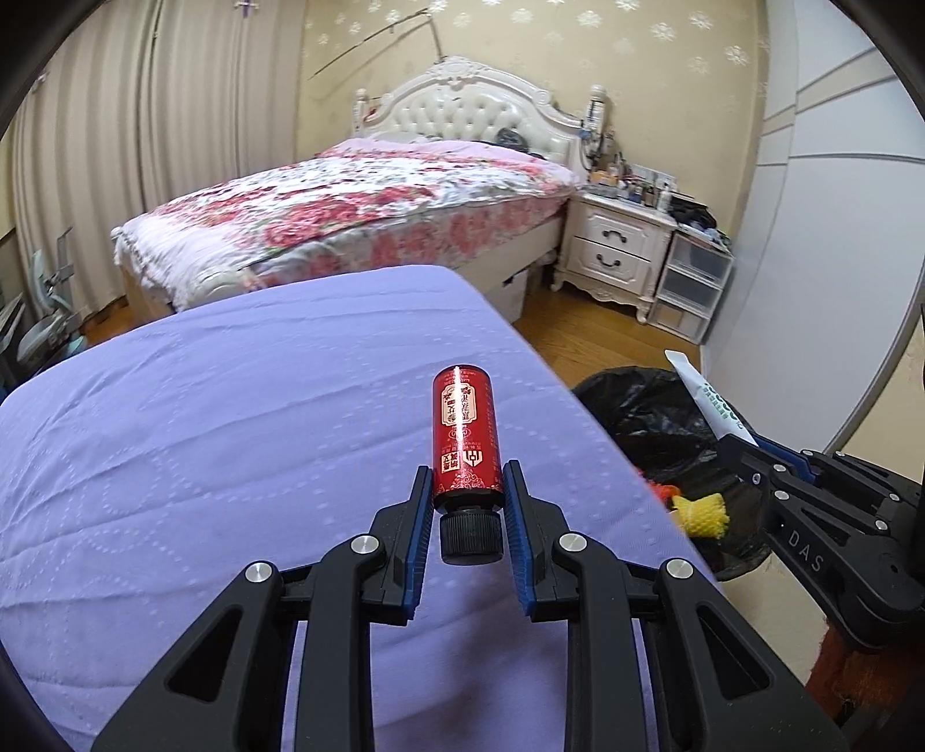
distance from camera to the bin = 39.5 cm
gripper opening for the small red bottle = 2.2 cm
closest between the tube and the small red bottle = the small red bottle
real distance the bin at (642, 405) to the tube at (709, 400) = 23.7 cm
